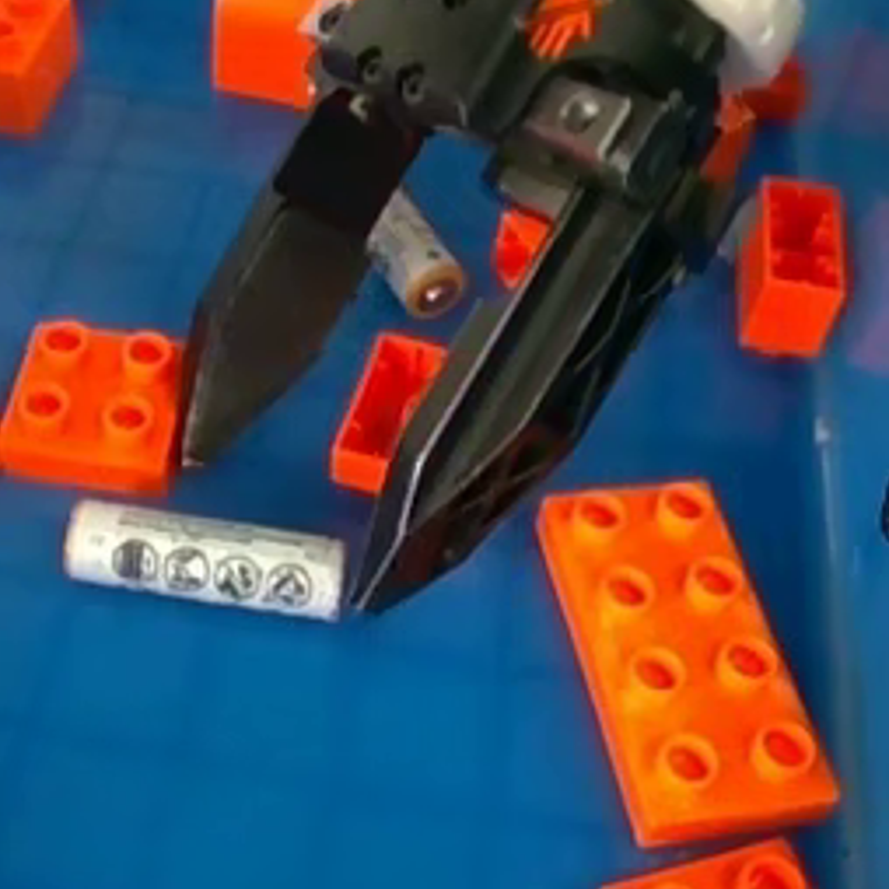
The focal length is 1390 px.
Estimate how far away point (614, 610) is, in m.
0.214
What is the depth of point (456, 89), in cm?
20.3
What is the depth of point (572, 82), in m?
0.202
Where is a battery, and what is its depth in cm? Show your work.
Pixel: (197, 561)
Edge pixels: (69, 538), (342, 582)
Span in the image = √((342 - 69)² + (582 - 538)²) = 277 px
Actual span ≈ 4.4 cm
Distance = focal length · actual span / span in the image = 1390 · 4.4 / 277 = 22.1 cm
